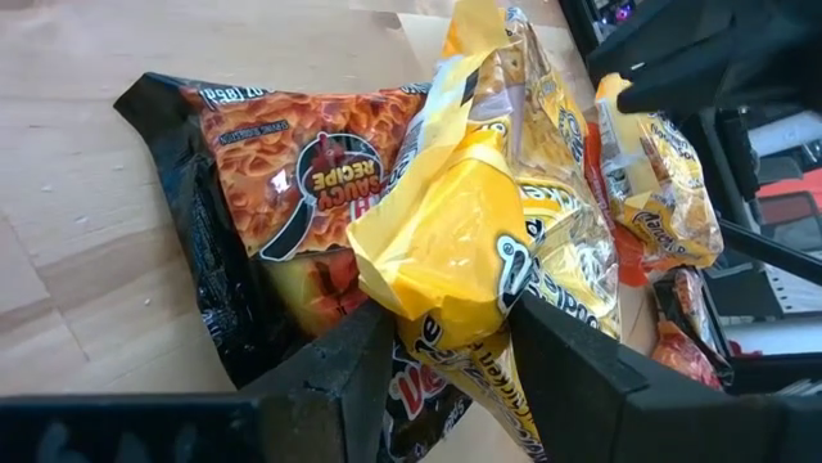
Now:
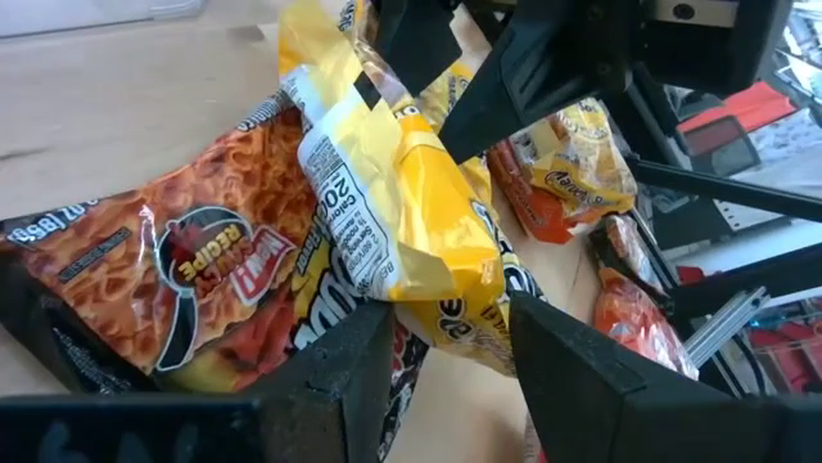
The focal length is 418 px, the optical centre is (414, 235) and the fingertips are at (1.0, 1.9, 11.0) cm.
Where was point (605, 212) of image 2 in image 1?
[679, 264]
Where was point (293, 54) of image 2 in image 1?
[457, 42]
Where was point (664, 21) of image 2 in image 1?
out of view
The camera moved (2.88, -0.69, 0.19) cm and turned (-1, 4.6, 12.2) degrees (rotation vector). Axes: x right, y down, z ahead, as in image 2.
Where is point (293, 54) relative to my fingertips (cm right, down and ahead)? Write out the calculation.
Same point in image 1: (457, 42)
Lens distortion: small
Corrected for the turn = (457, 42) rotated by (1, -4.6, -12.2) degrees = (381, 32)
Disparity in x = 381 - 293 = 88 px
Pixels from centre = 381 - 414 = -33 px
Depth = (focal length * move right - pixels from centre * move ahead) / disparity = (418 * 2.88 - (-33) * 0.19) / 88 = (1203.84 - (-6.27)) / 88 = 1210.11 / 88 = 13.8 cm
Right of the camera = (x - centre x) * depth / focal length = (293 - 414) * 13.8 / 418 = -4.0 cm
Down from the camera = (y - centre y) * depth / focal length = (54 - 235) * 13.8 / 418 = -6.0 cm
From the fingertips = (right, down, depth) - fingertips = (-4.0, -6.0, 13.8) - (1.0, 1.9, 11.0) = (-5.0, -7.9, 2.8) cm
Between the fingers? no
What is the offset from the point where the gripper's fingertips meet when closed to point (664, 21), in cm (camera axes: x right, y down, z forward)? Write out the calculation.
Same point in image 1: out of view, so can't triangulate
Estimated depth ~ 13.7 cm
Right of the camera = (x - centre x) * depth / focal length = (664 - 414) * 13.7 / 418 = 8.2 cm
Down from the camera = (y - centre y) * depth / focal length = (21 - 235) * 13.7 / 418 = -7.0 cm
From the fingertips = (right, down, depth) - fingertips = (8.2, -7.0, 13.7) - (1.0, 1.9, 11.0) = (7.2, -8.9, 2.7) cm
Between the fingers? no
